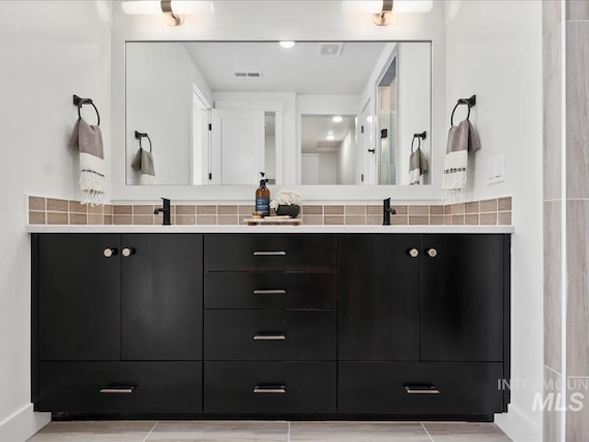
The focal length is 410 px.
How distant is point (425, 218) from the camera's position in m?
2.26

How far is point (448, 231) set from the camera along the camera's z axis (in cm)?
164

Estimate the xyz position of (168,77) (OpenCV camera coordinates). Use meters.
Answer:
(-0.71, -0.81, 2.30)

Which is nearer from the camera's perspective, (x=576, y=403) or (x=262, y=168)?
(x=576, y=403)

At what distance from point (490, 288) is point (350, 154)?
39.4 inches

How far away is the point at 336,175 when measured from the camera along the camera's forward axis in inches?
89.4

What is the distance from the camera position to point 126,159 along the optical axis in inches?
89.9

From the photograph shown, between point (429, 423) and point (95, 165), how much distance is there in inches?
75.4

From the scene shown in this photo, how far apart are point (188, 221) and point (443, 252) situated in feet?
4.39

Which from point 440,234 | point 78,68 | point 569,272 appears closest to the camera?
point 569,272

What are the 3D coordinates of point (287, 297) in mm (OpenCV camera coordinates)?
(-30, 311, 1662)

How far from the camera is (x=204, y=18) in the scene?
2273 millimetres

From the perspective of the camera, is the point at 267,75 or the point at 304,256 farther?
the point at 267,75

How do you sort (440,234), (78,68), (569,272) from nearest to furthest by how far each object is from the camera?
(569,272) → (440,234) → (78,68)

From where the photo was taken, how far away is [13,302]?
1559mm

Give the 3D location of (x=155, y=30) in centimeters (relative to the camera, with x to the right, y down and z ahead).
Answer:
(-77, -106, 228)

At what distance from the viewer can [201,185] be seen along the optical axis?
227 centimetres

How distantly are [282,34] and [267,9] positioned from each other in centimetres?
16

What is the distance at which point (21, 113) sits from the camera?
1.59 metres

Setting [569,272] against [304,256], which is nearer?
[569,272]

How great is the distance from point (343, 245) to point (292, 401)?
2.16 ft

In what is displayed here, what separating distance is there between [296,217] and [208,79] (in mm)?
930

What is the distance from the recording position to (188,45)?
2292 mm
